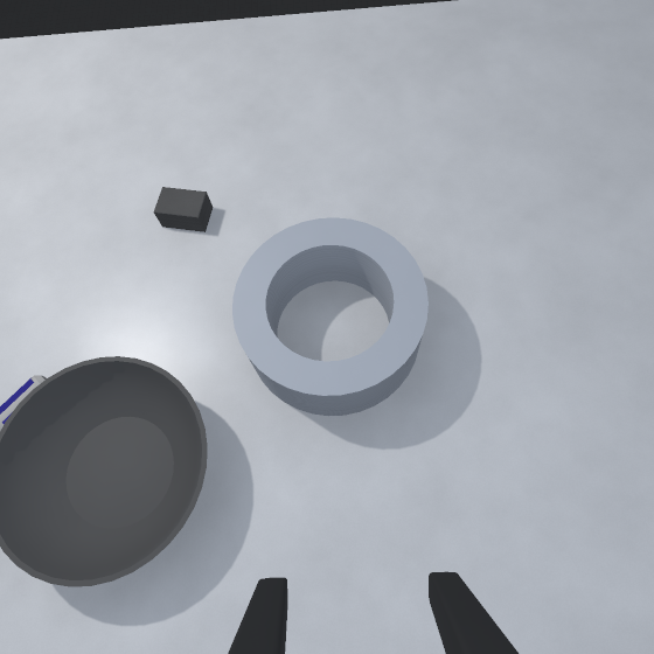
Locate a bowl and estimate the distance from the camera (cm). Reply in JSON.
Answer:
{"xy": [98, 471], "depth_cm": 33.1}

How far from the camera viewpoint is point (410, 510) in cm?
31.5

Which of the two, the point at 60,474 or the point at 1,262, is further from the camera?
the point at 1,262

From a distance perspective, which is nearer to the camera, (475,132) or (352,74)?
(475,132)

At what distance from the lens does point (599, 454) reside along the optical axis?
1.054 feet

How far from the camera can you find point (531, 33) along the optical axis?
457mm

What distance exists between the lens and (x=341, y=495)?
321 millimetres

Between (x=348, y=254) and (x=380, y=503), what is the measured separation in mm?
153

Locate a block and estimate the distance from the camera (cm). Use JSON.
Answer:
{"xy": [183, 209], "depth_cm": 38.4}

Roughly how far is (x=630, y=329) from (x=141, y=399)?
318 millimetres

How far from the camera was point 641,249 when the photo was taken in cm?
37.2

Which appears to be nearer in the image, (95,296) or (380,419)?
(380,419)

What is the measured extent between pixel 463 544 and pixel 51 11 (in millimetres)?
2123

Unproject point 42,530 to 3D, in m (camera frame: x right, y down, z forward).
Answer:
(-0.163, 0.117, 0.307)

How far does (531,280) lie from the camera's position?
0.368m

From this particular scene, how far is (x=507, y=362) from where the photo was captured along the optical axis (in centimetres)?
34.7

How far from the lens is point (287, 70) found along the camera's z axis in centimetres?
45.7

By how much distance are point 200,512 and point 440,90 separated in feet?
1.201

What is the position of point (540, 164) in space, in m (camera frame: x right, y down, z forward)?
(0.160, -0.123, 0.405)
